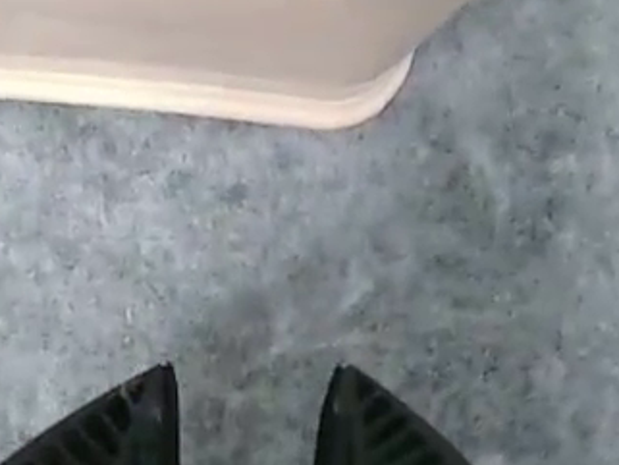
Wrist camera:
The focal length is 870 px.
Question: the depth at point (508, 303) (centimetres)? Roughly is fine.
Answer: Depth: 17 centimetres.

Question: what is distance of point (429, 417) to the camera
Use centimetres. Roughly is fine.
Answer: The depth is 16 centimetres.

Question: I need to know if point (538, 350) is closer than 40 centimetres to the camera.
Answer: Yes.

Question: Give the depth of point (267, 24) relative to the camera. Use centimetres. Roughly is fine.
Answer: 12 centimetres from the camera.

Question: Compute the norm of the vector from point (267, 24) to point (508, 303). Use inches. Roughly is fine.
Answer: That's roughly 3 inches.

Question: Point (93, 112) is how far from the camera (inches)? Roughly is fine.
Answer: It's roughly 6 inches from the lens.

